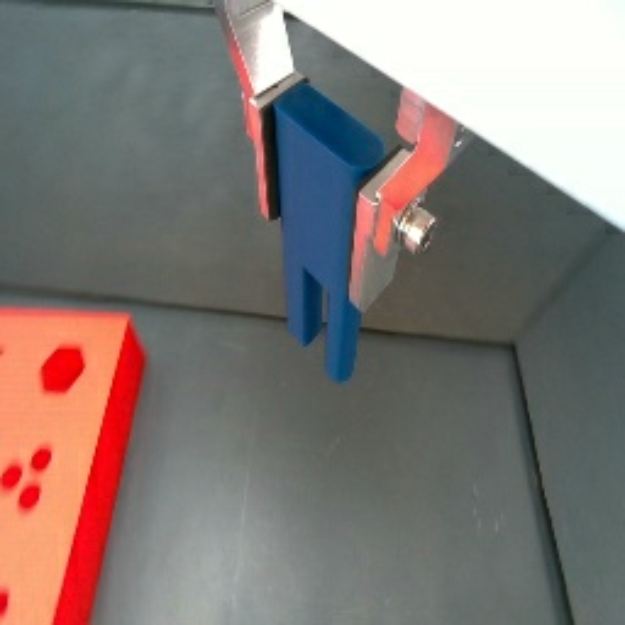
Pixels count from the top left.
How much distance lies between pixel (255, 430) and pixel (50, 460), point to point? (in metres) A rough figure will do. Format: JSON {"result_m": 0.16}
How far off is pixel (50, 460) from whoever took this picture? (in metres) A rough figure will do. Format: JSON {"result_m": 0.29}
How much distance lies between pixel (145, 399) and pixel (350, 423), point to point? (in metres) A rough figure will do. Format: JSON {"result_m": 0.19}
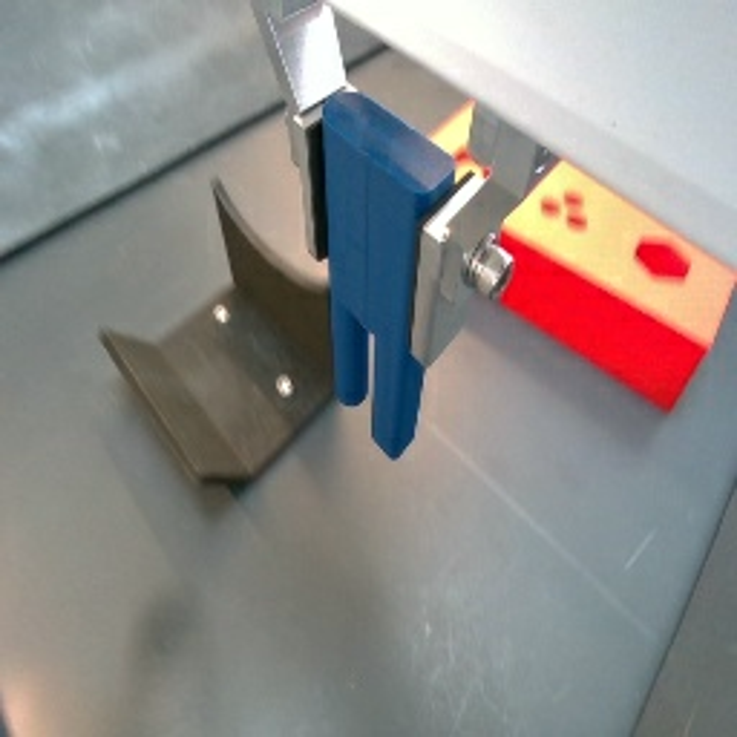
How much distance lies between pixel (82, 191) and pixel (303, 44), point to point? (in metres) A rough figure will do. Format: JSON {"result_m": 0.39}
How far off is pixel (82, 191) from whoever took this picture? (in metres) A rough figure will do. Format: JSON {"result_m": 0.42}
How much distance lies between pixel (479, 654) and pixel (33, 387), point to point? (in metres) A rough figure will do. Format: JSON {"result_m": 0.32}
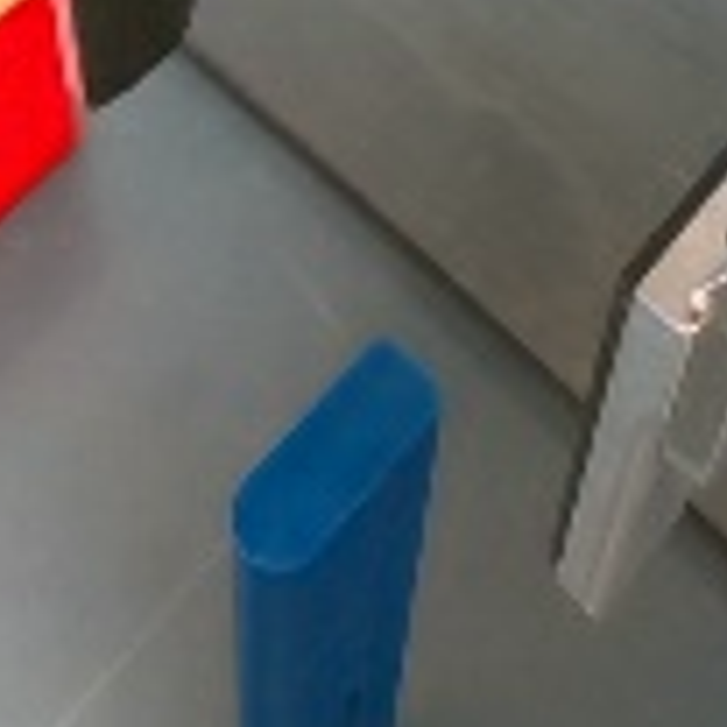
How much distance lies between pixel (483, 547) and pixel (17, 45), point to point? (in metres) A rough figure will do. Format: JSON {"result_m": 0.17}
How far off is pixel (17, 45) from whoever took this picture? (in metres) A rough figure will do. Format: JSON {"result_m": 0.31}
How much distance lies between pixel (624, 518) and pixel (38, 229), point to point? (in metres) A rough figure will do. Format: JSON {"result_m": 0.24}
